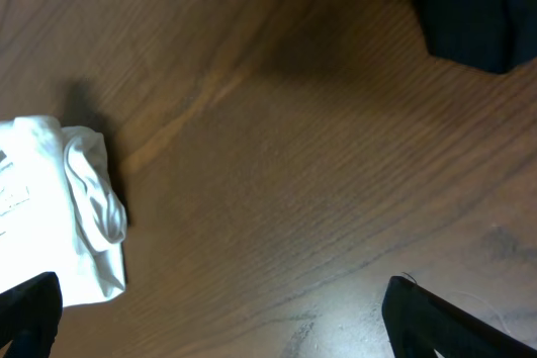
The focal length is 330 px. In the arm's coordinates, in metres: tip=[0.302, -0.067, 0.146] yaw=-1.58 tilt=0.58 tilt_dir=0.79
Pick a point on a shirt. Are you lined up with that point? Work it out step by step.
Shirt: pixel (43, 211)
Where the gripper would land: (317, 222)
Gap right in the picture ≈ -0.210 m
Gap up in the picture ≈ 0.002 m
Picture right, in the arm's axes = (cos(yaw), sin(yaw)) = (cos(-1.58), sin(-1.58)) = (-0.009, -1.000)
Picture up, in the arm's axes = (-sin(yaw), cos(yaw)) = (1.000, -0.009)
Move = gap right × picture right + gap up × picture up = -0.210 × (-0.009, -1.000) + 0.002 × (1.000, -0.009) = (0.004, 0.210) m
Goal = tip + move = (0.302, -0.067) + (0.004, 0.210) = (0.306, 0.143) m
Distance to move = √(0.004² + 0.210²) = 0.210 m
Lined up (within 0.02 m)? 0.210 ≥ 0.02, so no
